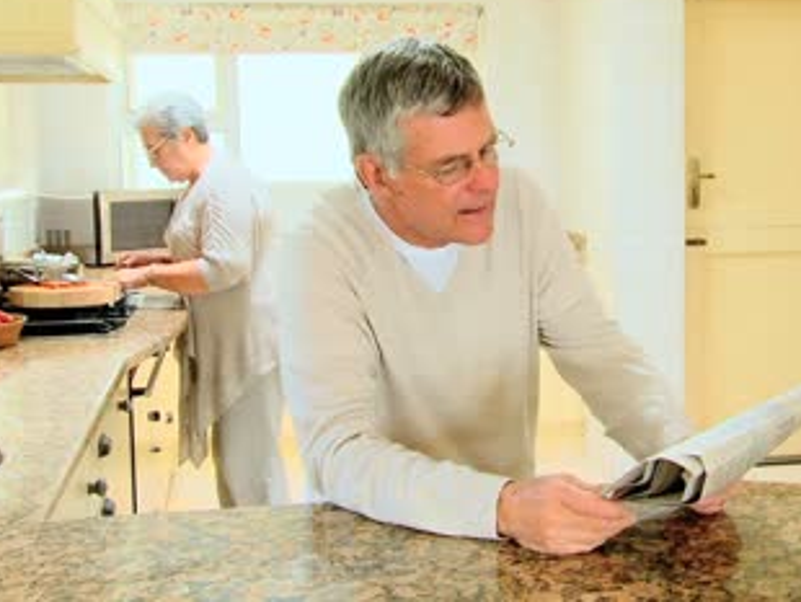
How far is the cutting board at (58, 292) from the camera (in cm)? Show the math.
Edges: (6, 297), (123, 292)
Physical span ≈ 31.1 cm
Span in the image = √((123 - 6)² + (297 - 292)²) = 117 px
Focal length ≈ 1050 px
Distance = focal length × physical span / span in the image = 1050 × 31.1 / 117 = 279.1 cm
